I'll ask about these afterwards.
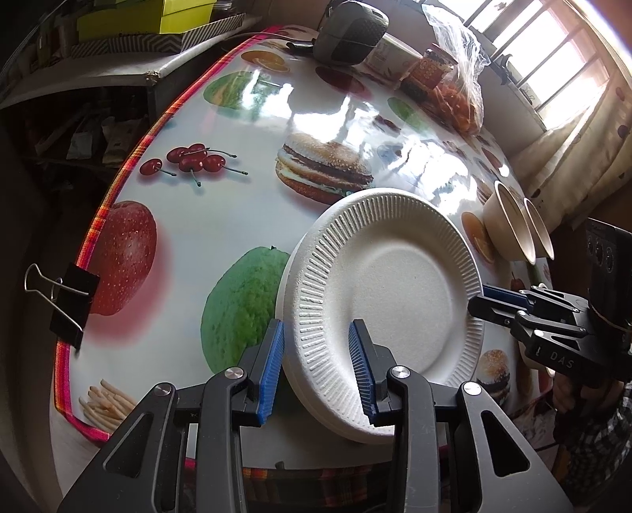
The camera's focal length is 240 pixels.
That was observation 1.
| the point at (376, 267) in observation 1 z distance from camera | 16 centimetres |
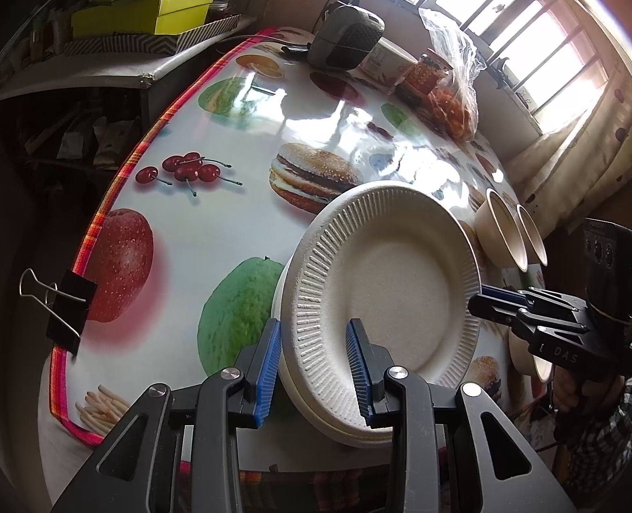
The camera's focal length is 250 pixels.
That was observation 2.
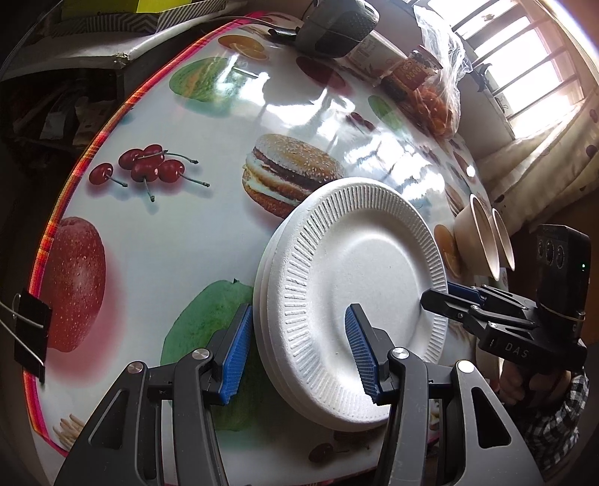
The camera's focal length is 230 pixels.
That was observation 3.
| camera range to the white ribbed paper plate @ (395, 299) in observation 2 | 16 centimetres |
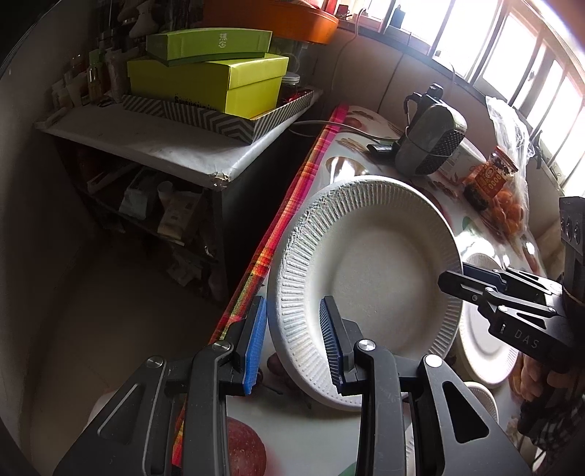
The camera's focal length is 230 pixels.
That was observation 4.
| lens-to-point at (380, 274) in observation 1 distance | 16 centimetres |
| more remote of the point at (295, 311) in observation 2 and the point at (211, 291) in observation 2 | The point at (211, 291) in observation 2 |
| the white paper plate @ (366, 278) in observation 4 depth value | 16 centimetres |
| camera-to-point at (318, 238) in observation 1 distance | 13 centimetres |
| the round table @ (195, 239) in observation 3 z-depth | 12 centimetres |
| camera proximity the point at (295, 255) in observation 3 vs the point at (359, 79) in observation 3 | The point at (295, 255) in observation 3 |
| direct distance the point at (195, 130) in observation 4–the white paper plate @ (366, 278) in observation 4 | 29 centimetres |
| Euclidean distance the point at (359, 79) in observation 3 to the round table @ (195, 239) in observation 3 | 40 centimetres |
